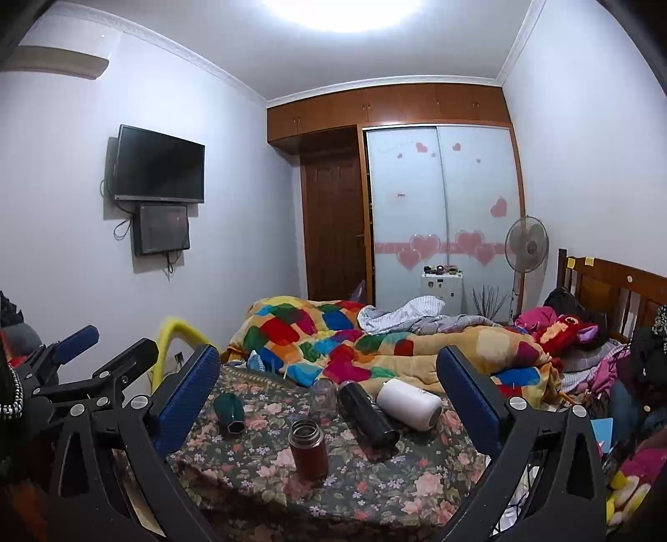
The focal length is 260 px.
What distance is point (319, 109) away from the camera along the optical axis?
7.559 feet

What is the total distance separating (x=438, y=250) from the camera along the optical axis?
2202 millimetres

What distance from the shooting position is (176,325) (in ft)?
4.692

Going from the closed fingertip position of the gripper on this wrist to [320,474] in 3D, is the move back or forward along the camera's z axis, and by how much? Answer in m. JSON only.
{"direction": "forward", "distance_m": 0.230}

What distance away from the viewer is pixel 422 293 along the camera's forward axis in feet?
6.572

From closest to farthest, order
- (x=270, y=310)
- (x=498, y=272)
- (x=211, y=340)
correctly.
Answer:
(x=270, y=310)
(x=211, y=340)
(x=498, y=272)

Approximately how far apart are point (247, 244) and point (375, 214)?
123.0 centimetres

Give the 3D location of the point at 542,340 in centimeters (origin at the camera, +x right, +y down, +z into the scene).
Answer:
(95.4, 28.4, 80.4)

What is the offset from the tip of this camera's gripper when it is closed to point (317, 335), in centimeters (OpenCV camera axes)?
(-3.7, 25.1, 108.6)

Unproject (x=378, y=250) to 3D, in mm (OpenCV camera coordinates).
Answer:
(503, -241, 2411)

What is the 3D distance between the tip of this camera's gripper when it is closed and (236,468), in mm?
466

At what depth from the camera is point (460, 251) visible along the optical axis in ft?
6.976

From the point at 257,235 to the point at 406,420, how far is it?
7.403ft

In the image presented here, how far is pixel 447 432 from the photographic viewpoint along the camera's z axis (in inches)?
17.07

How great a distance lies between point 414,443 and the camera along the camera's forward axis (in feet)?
1.386

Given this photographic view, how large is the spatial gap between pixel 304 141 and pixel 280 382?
2.614m

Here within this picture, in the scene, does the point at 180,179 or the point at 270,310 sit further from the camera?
the point at 180,179

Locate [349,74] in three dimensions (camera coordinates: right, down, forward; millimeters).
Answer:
(238, -1948, 1921)

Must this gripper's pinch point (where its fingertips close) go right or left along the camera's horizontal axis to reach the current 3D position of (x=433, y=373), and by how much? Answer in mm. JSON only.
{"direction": "right", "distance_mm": 361}

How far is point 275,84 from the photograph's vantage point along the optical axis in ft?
6.691

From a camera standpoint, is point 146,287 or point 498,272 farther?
point 498,272

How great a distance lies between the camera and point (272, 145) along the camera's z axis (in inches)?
104.83

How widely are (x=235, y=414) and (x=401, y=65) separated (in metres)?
2.699

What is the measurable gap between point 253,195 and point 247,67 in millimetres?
1284

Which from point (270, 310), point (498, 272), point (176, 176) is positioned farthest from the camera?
point (498, 272)

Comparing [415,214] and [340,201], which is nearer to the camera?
[415,214]

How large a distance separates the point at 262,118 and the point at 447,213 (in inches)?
85.55
